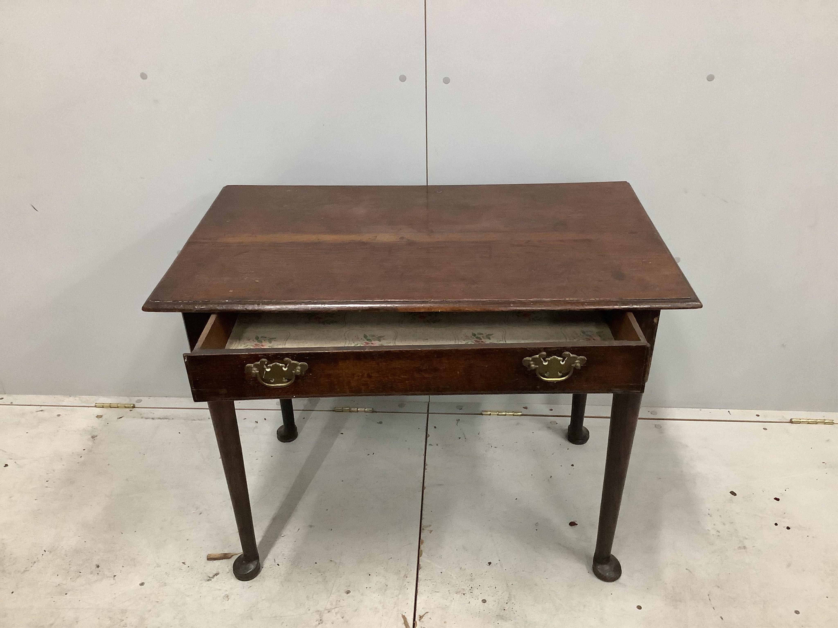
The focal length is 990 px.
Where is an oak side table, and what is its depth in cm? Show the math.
Location: (423, 307)
Opposite edges: (146, 307), (700, 303)
Span in the image = √((700 - 146)² + (307 - 303)²) = 554 px
Actual span ≈ 91.4 cm
Depth = focal length × actual span / span in the image = 990 × 91.4 / 554 = 163.3 cm
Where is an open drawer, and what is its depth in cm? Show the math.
Location: (415, 354)
Opposite edges: (184, 358), (646, 351)
Span in the image = √((646 - 184)² + (358 - 351)²) = 462 px
Actual span ≈ 72.7 cm
Depth = focal length × actual span / span in the image = 990 × 72.7 / 462 = 155.8 cm
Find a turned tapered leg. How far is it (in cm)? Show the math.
Location: (615, 480)
Opposite edges: (602, 579), (627, 393)
Span in the image = √((627 - 602)² + (579 - 393)²) = 188 px
Actual span ≈ 32.6 cm
Depth = focal length × actual span / span in the image = 990 × 32.6 / 188 = 171.7 cm
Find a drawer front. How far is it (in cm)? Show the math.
Location: (419, 372)
Opposite edges: (188, 372), (643, 368)
Span in the image = √((643 - 188)² + (372 - 368)²) = 455 px
Actual span ≈ 71.2 cm
Depth = focal length × actual span / span in the image = 990 × 71.2 / 455 = 154.9 cm
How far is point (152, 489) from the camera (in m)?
2.063
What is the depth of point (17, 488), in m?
2.062
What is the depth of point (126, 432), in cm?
223.8
